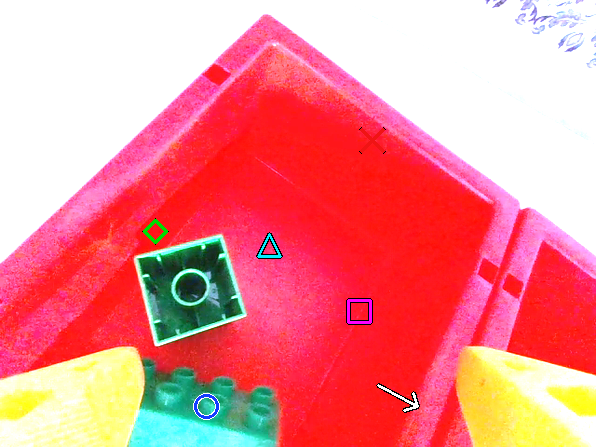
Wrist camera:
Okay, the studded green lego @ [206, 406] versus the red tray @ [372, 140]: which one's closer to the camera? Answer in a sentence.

The nearer to the camera, of the studded green lego @ [206, 406] and the red tray @ [372, 140], is the studded green lego.

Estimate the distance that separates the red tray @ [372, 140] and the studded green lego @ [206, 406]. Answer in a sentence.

The red tray @ [372, 140] and the studded green lego @ [206, 406] sit about 11.2 centimeters from each other.

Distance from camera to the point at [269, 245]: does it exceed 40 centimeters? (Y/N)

N

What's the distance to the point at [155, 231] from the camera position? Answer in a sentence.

The camera is separated from the point at [155, 231] by 14.7 centimeters.

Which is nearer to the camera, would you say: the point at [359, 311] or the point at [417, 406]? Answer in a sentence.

Weighing the point at [359, 311] against the point at [417, 406] for camera distance, the nearer is the point at [417, 406].

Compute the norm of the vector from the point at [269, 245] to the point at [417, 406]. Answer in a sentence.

Measured point to point, the point at [269, 245] and the point at [417, 406] are 10.4 centimeters apart.

